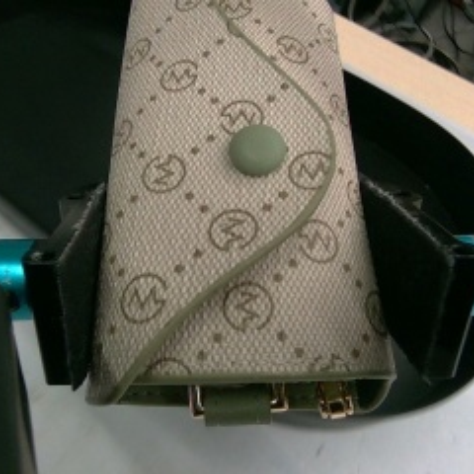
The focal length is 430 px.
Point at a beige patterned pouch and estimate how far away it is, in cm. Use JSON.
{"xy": [239, 316], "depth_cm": 8.2}
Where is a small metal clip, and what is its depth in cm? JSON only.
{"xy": [336, 407], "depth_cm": 8.8}
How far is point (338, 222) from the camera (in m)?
0.090
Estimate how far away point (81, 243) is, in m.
0.086
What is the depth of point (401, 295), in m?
0.087
